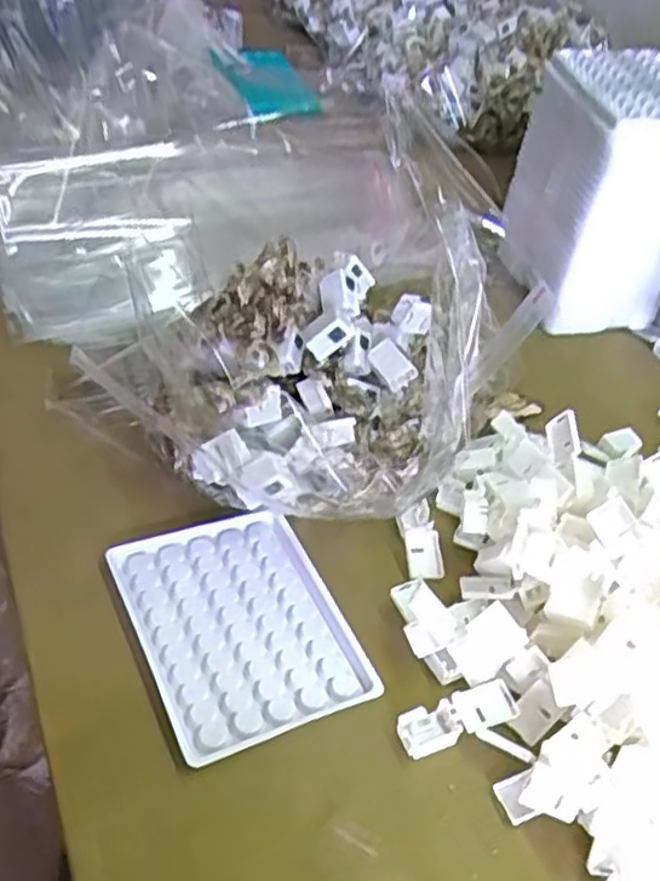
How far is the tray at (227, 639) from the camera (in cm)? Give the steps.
Edges: (201, 523), (283, 734)
Actual size ≈ 11.0 cm
Apparent size = sqrt((283 - 201)^2 + (734 - 523)^2) = 226 px
Focal length ≈ 800 px
Depth = focal length * actual size / apparent size = 800 * 11.0 / 226 = 38.9 cm
